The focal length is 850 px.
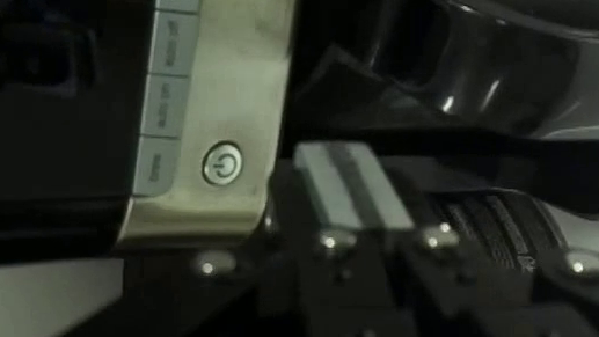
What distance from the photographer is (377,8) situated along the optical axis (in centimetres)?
24.8

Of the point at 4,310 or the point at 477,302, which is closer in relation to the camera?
the point at 477,302

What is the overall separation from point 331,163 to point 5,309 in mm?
355

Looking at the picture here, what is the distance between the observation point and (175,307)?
11.2 centimetres

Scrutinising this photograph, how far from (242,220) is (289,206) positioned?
86 mm

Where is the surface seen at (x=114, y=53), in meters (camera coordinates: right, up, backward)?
(-0.046, 0.029, -0.208)

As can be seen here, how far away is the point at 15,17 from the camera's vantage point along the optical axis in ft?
0.623

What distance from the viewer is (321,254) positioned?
0.130m

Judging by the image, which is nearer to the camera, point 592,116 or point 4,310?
point 592,116

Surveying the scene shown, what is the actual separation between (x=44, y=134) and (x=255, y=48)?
6.3 centimetres

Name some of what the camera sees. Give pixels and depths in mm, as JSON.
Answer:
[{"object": "round silver power button", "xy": [224, 162], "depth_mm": 235}]

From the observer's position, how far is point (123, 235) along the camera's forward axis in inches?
8.97

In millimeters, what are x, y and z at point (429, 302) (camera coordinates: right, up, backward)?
(17, -18, -122)

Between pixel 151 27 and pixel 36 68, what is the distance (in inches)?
1.24

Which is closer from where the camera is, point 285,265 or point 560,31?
point 285,265

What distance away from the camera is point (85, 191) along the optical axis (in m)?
0.214

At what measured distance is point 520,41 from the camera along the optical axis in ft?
0.762

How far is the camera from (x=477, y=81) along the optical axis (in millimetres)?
237
